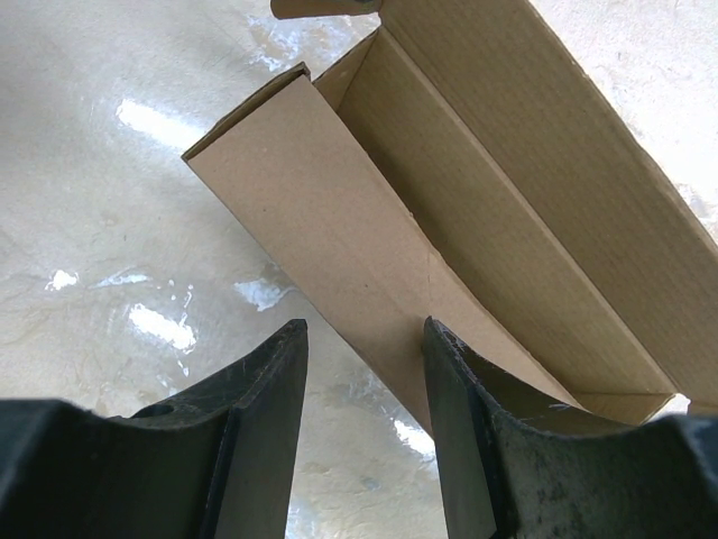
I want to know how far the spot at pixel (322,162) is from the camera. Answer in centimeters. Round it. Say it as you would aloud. fourteen centimetres
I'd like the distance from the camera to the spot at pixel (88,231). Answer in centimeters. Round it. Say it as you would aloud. twenty-two centimetres
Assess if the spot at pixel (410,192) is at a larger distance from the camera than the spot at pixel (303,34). no
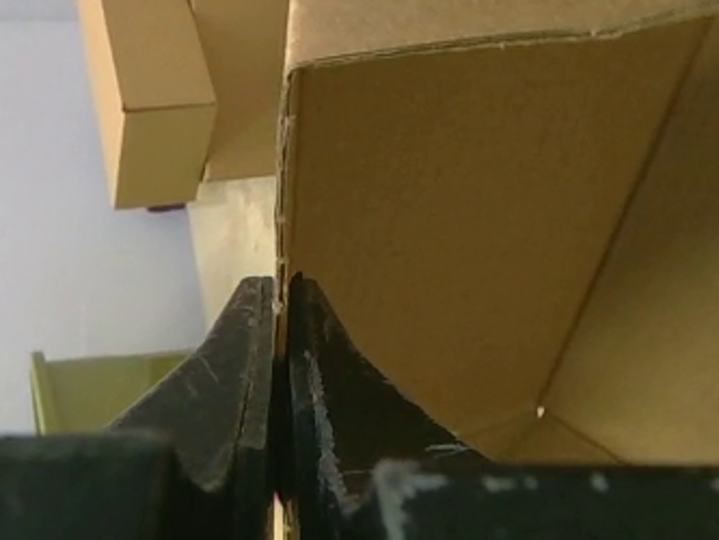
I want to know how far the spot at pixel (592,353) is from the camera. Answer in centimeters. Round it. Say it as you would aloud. twenty-five centimetres
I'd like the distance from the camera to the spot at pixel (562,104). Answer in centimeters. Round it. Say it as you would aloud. eighteen centimetres
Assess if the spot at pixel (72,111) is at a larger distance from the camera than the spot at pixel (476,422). yes
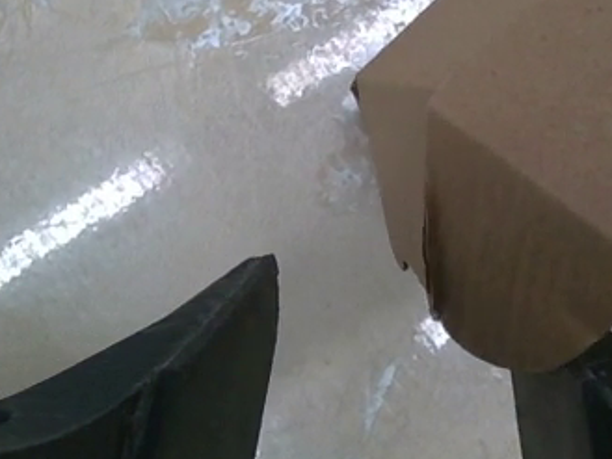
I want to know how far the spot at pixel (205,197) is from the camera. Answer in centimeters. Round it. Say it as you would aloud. twenty-five centimetres
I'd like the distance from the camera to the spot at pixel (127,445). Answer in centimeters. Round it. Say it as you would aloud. eight centimetres
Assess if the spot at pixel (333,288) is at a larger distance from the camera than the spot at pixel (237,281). yes
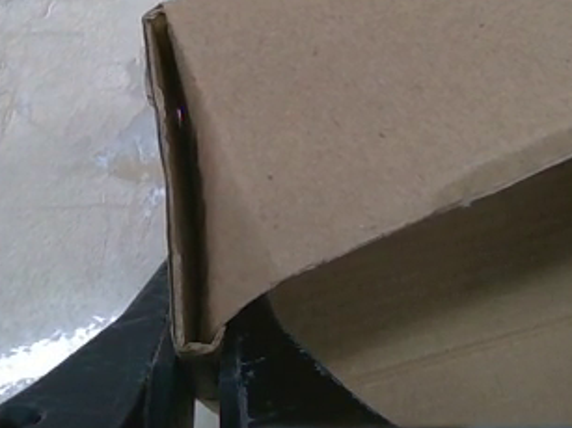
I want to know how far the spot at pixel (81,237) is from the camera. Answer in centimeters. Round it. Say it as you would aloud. twenty-one centimetres
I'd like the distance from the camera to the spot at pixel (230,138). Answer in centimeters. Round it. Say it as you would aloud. ten centimetres
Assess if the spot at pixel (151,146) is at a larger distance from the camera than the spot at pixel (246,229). yes
